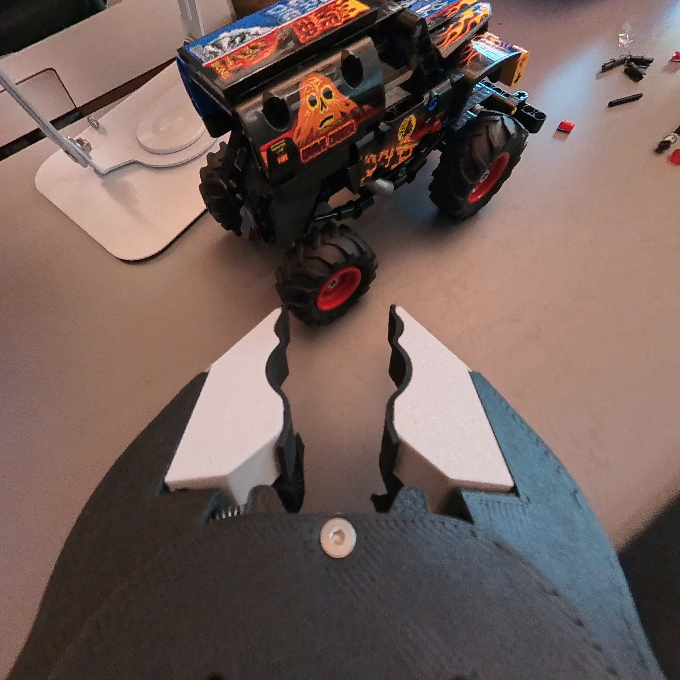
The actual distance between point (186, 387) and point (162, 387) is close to 0.113 meters.
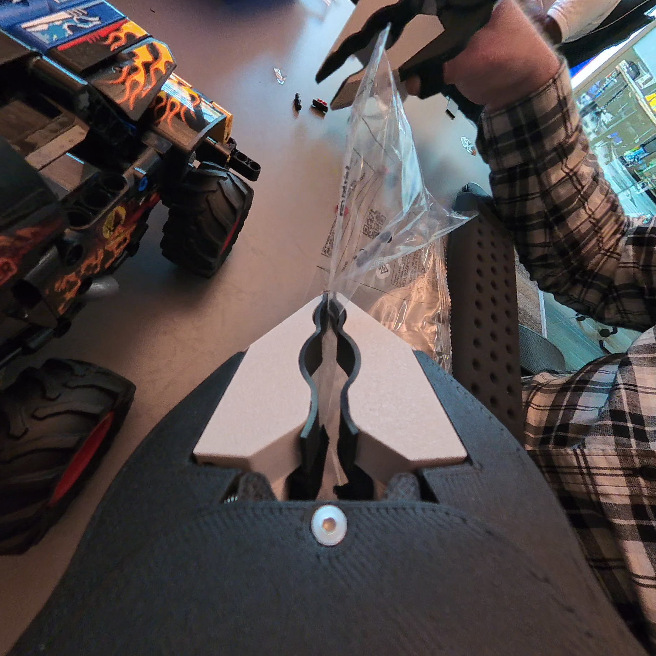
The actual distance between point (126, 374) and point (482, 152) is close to 0.420 meters.
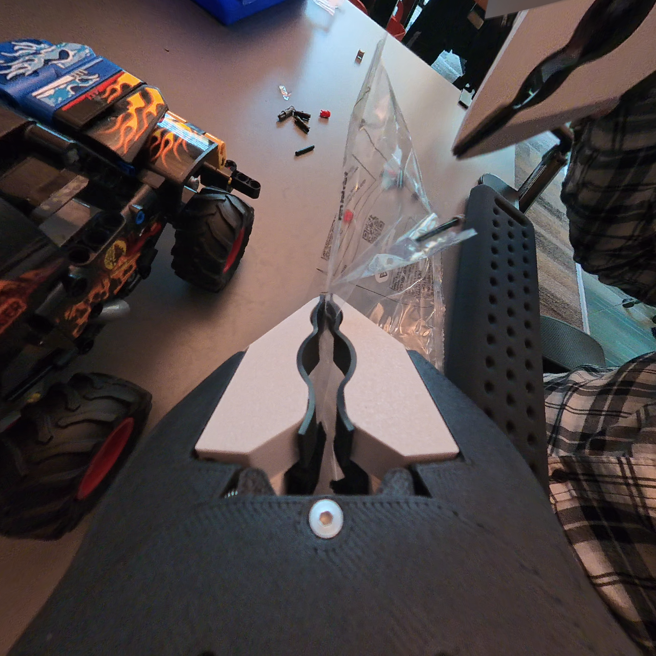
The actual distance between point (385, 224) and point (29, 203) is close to 0.125 meters.
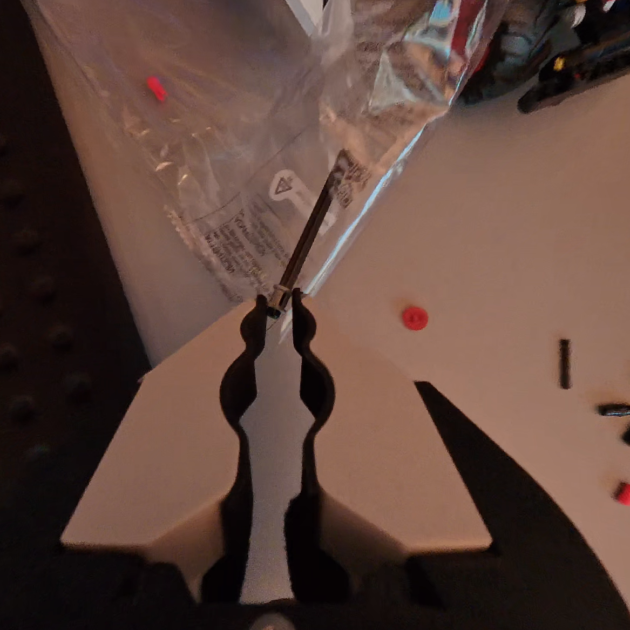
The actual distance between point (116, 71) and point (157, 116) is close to 0.029 meters.
